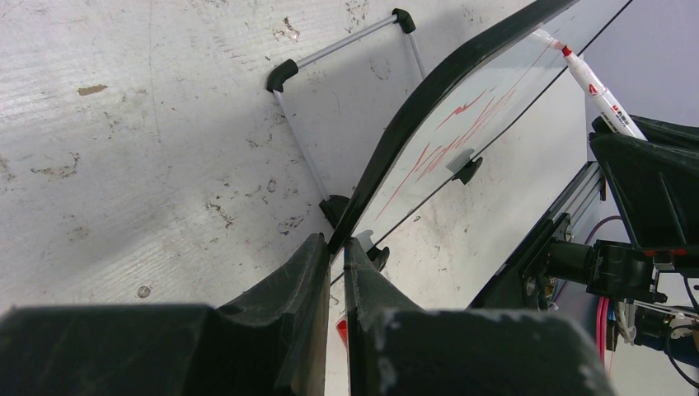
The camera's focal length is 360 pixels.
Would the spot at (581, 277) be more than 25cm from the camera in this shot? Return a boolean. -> True
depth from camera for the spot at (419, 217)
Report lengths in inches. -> Approximately 14in.
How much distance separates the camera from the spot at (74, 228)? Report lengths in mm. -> Approximately 175mm.
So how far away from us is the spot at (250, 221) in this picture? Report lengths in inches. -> Approximately 9in.
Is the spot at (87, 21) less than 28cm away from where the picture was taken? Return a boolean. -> True
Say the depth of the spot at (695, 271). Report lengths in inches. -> Approximately 8in.
